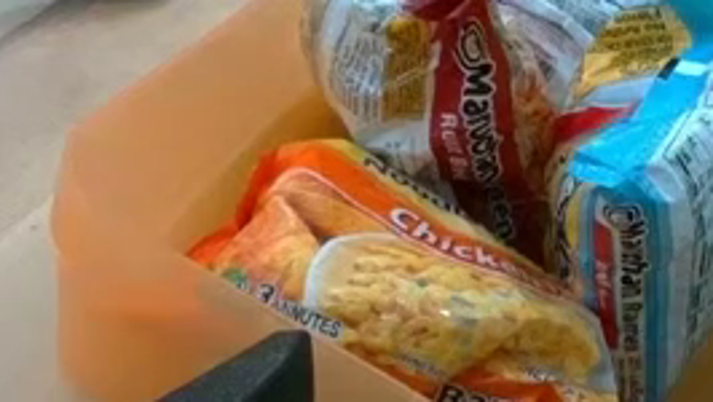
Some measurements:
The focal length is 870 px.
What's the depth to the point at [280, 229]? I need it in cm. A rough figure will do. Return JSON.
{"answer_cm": 22}
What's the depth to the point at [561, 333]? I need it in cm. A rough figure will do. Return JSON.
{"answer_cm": 22}
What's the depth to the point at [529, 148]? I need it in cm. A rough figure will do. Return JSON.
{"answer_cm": 27}
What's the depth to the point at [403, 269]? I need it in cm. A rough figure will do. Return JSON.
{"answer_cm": 22}
